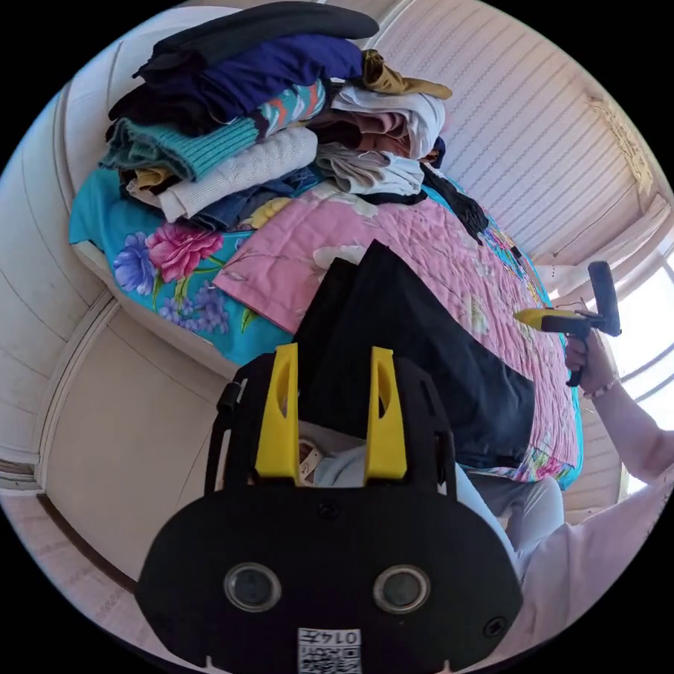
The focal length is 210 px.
point 488,234 distance from lens: 103.8 cm
point 436,218 depth value: 65.9 cm
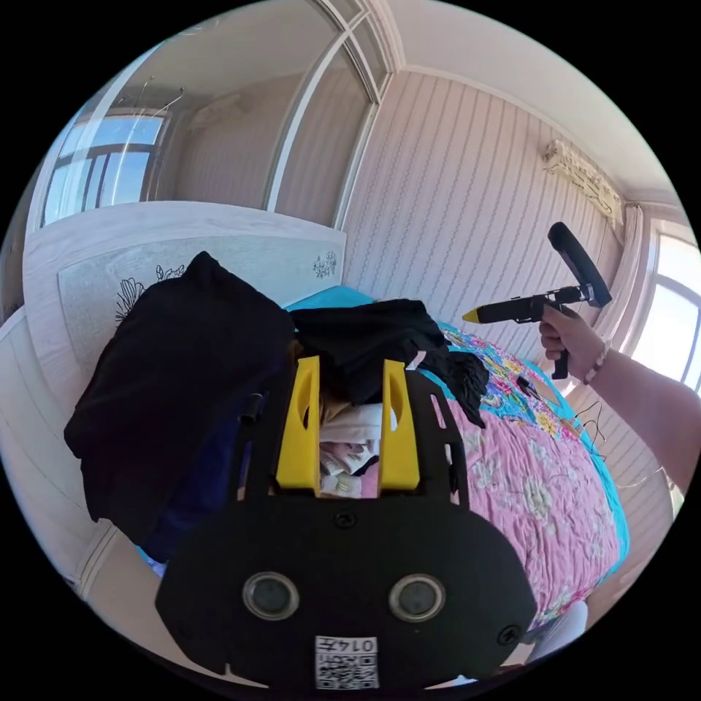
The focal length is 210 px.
point 358,210 distance from lens: 164.7 cm
point 503,220 depth value: 126.0 cm
